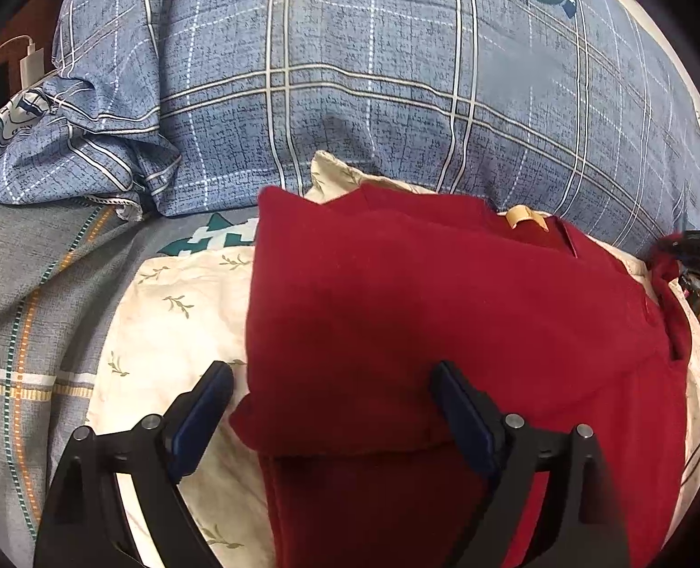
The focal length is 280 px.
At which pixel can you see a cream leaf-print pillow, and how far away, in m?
[173, 317], 0.133 m

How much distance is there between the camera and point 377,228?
0.15 metres

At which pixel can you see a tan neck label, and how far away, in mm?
(523, 216), 206 mm

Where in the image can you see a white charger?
(32, 64)

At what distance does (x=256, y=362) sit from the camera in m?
0.10

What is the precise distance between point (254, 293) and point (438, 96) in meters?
0.20

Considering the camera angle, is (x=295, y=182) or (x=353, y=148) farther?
(x=295, y=182)

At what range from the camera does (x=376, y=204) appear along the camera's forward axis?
7.23 inches

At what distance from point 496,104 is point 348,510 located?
28.3cm

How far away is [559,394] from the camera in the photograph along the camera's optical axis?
0.332ft

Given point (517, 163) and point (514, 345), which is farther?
point (517, 163)

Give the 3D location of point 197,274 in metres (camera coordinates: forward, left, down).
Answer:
(0.159, 0.097, -0.007)

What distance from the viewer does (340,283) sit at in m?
0.12

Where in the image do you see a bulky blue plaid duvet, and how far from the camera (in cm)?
(346,105), 17.6 cm

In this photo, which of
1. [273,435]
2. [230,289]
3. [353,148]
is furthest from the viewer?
[353,148]

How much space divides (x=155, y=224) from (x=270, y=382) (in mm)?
203

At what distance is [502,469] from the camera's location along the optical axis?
0.168 ft

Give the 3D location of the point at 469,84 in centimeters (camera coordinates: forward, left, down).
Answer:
(16.8, -9.9, -16.1)

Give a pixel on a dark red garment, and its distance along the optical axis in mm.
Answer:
(437, 308), 122 mm

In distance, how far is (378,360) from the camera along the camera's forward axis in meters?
0.11

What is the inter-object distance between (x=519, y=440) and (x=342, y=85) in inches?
8.88

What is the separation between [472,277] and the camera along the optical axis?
134 mm
